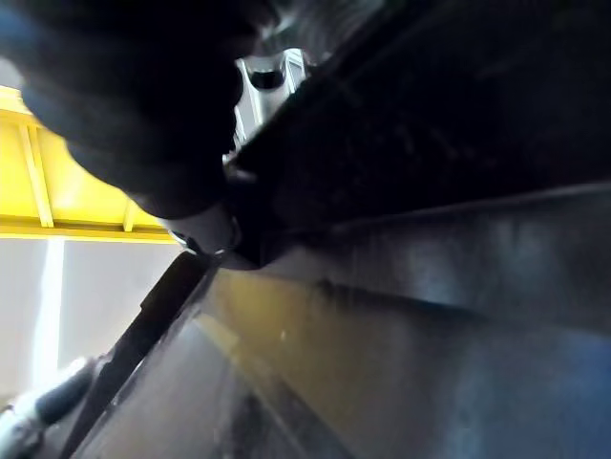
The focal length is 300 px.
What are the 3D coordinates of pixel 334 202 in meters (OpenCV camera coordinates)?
(0.013, -0.012, 0.086)

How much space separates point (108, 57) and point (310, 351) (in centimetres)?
8.8

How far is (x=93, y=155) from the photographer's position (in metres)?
0.08

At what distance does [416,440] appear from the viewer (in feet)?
0.20

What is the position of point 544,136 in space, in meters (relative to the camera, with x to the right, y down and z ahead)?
(0.052, -0.022, 0.062)

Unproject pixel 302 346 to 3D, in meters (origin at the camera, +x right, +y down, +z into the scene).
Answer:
(0.004, 0.032, 0.094)

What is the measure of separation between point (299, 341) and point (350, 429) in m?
0.03

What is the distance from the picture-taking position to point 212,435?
100 millimetres

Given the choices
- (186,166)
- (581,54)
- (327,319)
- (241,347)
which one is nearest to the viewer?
(581,54)

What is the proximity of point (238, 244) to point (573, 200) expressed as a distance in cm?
9.2

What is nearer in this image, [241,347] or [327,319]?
[327,319]

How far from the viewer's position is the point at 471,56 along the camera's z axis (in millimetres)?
60

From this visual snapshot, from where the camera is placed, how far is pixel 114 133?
0.07 metres

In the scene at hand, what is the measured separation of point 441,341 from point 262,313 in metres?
0.07

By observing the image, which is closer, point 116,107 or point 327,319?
point 116,107

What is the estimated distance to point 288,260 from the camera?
0.337ft

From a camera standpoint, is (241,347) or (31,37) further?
(241,347)

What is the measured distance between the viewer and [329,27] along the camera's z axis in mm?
74

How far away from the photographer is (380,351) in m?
0.08

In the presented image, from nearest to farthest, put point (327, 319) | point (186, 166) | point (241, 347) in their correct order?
point (186, 166), point (327, 319), point (241, 347)

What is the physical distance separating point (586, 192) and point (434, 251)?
0.03 meters

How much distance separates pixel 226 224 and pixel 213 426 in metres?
0.07

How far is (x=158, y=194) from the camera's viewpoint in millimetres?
88
